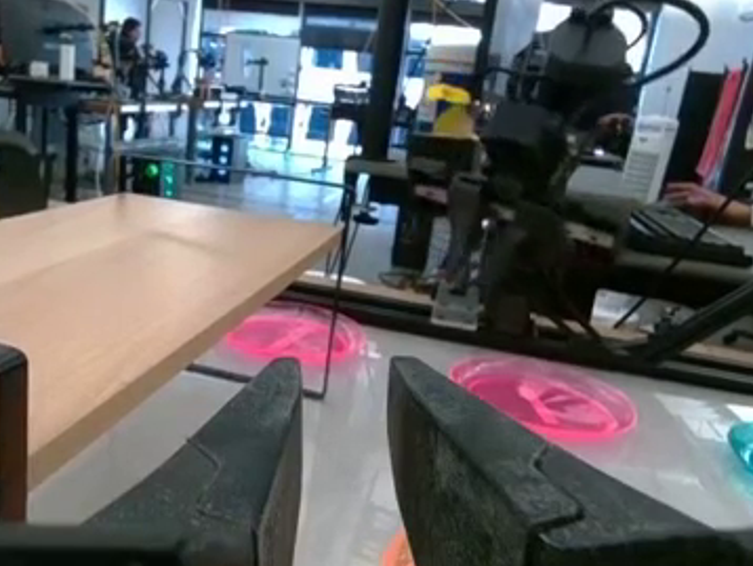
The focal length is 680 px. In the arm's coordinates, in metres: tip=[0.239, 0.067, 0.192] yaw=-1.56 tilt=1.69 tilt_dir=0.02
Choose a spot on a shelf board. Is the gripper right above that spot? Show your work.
Shelf board: pixel (5, 316)
Where the gripper would land: below the image
Gap right in the image ≈ -0.124 m
Gap up in the image ≈ 0.172 m
Image right, in the arm's axes = (cos(yaw), sin(yaw)) = (cos(-1.56), sin(-1.56)) = (0.011, -1.000)
Image up, in the arm's axes = (-sin(yaw), cos(yaw)) = (1.000, 0.011)
Move = gap right · image right + gap up · image up = -0.124 · (0.011, -1.000) + 0.172 · (1.000, 0.011) = (0.171, 0.126) m
Goal = tip + move = (0.239, 0.067) + (0.171, 0.126) = (0.410, 0.193) m
Distance to move = √(0.171² + 0.126²) = 0.212 m
Lined up (within 0.02 m)? 0.212 ≥ 0.02, so no
